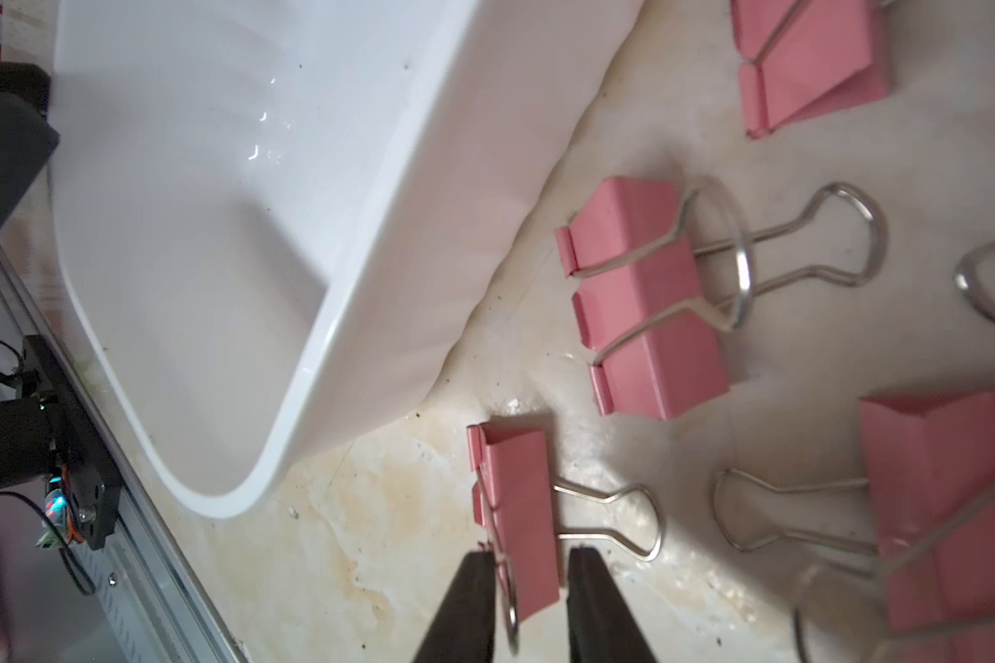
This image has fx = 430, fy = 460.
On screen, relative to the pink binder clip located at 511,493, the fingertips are lower.
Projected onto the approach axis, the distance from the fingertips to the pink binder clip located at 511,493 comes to 1.2 inches.
